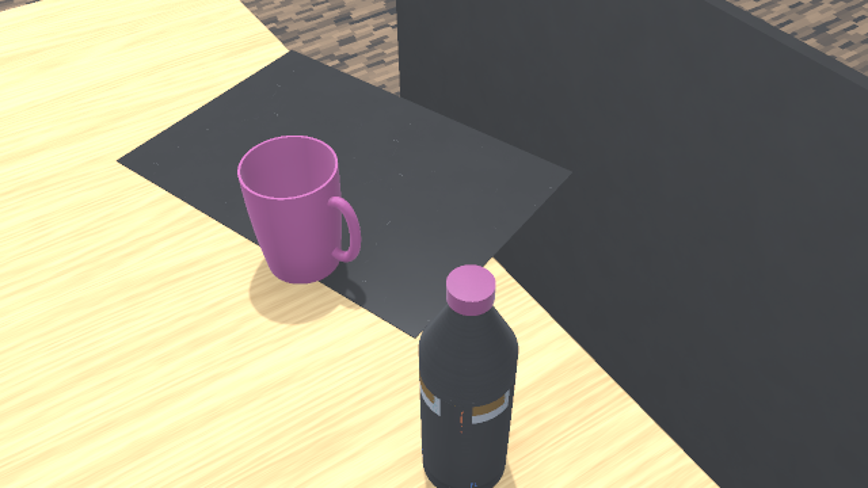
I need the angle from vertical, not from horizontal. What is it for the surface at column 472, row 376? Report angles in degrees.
around 26 degrees
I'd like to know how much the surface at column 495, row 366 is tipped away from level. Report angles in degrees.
around 64 degrees
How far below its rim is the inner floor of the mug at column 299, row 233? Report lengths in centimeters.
around 11.2 cm
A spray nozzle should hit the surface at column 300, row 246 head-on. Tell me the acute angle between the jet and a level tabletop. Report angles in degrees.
around 4 degrees
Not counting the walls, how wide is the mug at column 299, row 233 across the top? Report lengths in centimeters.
around 8.3 cm
